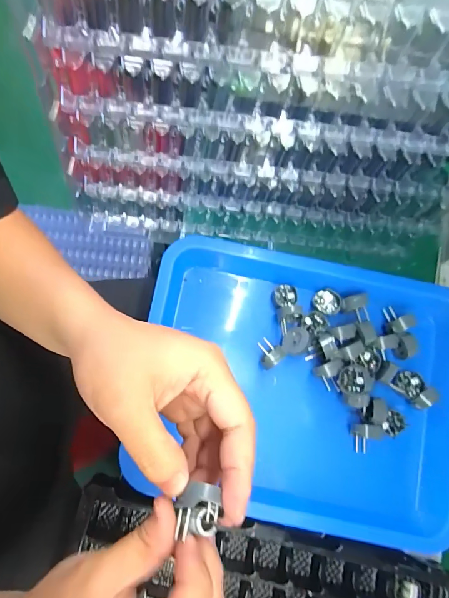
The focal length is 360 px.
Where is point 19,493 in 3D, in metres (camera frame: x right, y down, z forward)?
(-0.180, 0.171, 0.269)

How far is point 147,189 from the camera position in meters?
0.360

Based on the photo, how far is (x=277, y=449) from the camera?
0.372 m

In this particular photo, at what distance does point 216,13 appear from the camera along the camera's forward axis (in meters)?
0.240

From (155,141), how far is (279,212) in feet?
0.453

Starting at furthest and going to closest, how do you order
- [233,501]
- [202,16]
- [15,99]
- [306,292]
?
[15,99], [306,292], [202,16], [233,501]

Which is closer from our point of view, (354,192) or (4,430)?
(4,430)

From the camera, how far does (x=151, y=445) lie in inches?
6.76

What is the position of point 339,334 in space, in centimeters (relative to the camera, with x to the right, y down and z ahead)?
(11.5, 4.2, 38.7)

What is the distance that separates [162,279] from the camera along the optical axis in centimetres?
39.6

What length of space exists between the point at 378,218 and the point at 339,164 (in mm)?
78

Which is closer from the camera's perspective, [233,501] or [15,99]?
[233,501]

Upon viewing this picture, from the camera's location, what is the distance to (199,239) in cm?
38.9

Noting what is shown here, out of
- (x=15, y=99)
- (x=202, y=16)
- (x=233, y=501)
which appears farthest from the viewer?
(x=15, y=99)

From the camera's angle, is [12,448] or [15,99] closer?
[12,448]

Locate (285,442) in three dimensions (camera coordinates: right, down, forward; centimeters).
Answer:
(6.3, 15.7, 37.6)

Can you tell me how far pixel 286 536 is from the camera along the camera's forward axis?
0.316m

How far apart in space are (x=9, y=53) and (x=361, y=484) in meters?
2.088

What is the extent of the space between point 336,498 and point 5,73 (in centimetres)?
207.8

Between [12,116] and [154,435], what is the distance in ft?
6.647

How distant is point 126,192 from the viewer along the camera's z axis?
14.30 inches

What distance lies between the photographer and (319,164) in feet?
1.097

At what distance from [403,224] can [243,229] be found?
15.6cm
